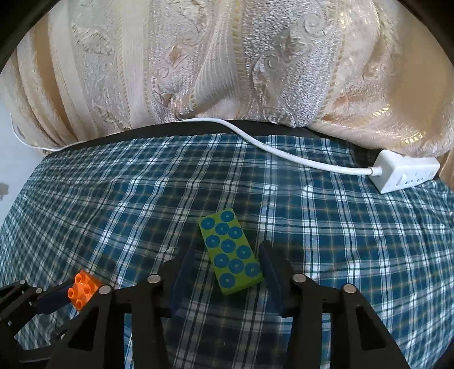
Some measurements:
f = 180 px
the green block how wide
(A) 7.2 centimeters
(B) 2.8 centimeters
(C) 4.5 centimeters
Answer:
(B)
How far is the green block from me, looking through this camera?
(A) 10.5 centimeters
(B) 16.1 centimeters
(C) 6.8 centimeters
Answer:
(A)
